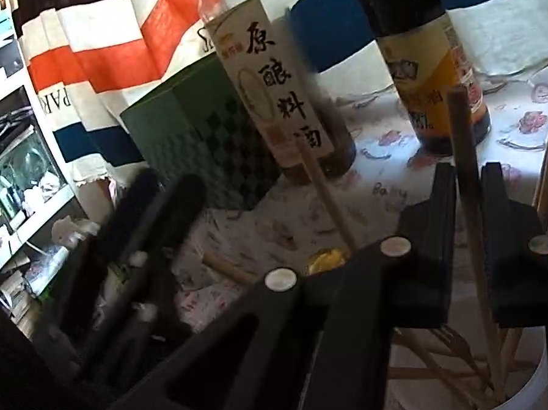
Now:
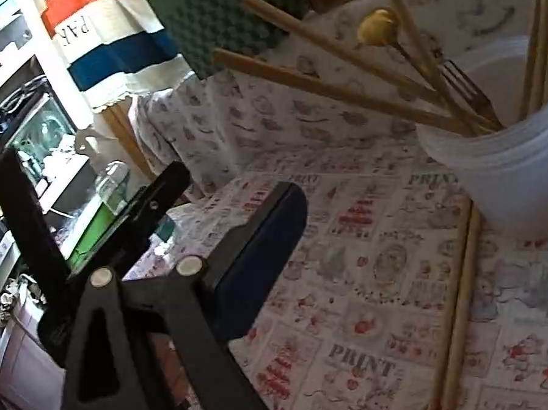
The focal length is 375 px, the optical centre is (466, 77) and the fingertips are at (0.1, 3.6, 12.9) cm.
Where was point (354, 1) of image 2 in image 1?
[329, 184]
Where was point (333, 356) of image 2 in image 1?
out of view
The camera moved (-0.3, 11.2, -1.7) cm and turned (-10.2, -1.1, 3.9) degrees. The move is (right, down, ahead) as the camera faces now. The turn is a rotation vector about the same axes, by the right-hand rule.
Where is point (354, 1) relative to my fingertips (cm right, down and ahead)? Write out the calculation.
Same point in image 1: (329, 184)
Lens distortion: too large to triangulate
Estimated depth ~ 31.6 cm
Right of the camera ~ -9.8 cm
Down from the camera ~ -6.7 cm
From the fingertips = (right, down, depth) - fingertips = (-9.8, -6.7, 31.6) - (0.1, 3.6, 12.9) = (-9.9, -10.3, 18.7) cm
Would the fingertips close on that exact spot? no
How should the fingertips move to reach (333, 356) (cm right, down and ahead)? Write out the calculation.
Same point in image 1: out of view, so can't triangulate
Estimated depth ~ 18.8 cm
Right of the camera ~ -8.9 cm
Down from the camera ~ 18.7 cm
From the fingertips = (right, down, depth) - fingertips = (-8.9, 18.7, 18.8) - (0.1, 3.6, 12.9) = (-9.0, 15.1, 5.9) cm
Would the fingertips close on that exact spot? no
